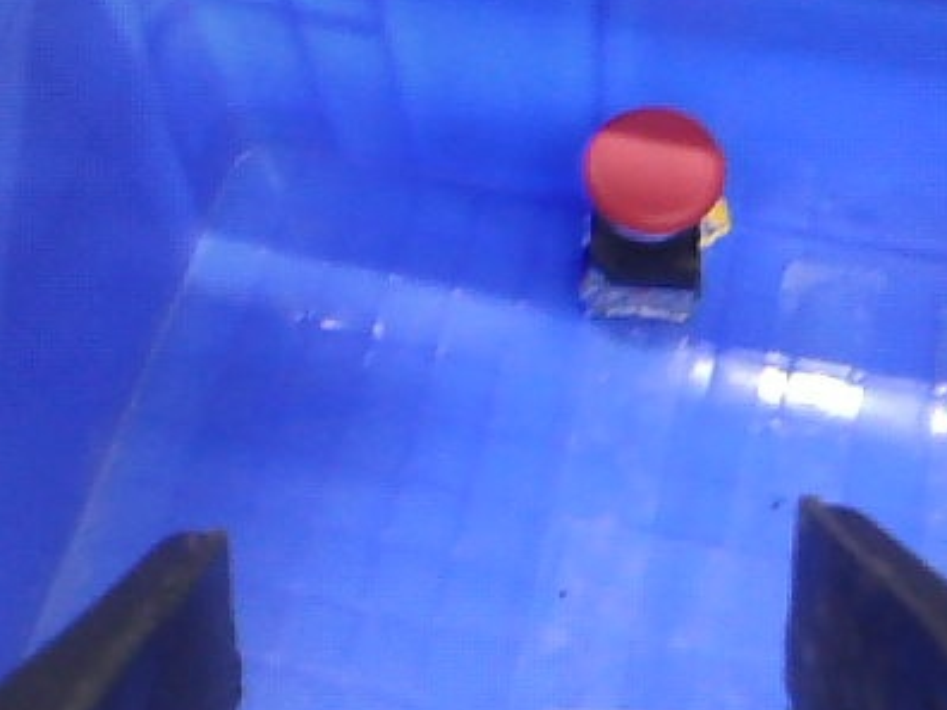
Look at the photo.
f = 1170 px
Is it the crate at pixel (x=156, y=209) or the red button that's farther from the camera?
crate
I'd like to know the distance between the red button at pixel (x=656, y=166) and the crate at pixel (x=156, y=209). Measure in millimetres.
158
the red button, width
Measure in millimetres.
36
